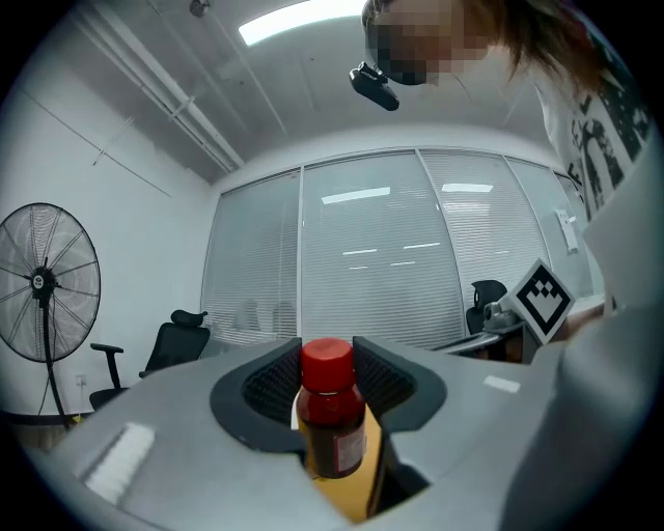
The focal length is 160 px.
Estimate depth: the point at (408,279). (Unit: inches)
37.5 inches
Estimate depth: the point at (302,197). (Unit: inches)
50.5 inches
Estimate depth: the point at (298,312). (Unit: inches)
40.3 inches
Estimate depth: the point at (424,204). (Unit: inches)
41.0 inches
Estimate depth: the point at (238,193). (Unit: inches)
59.8 inches
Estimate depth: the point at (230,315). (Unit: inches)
45.9 inches
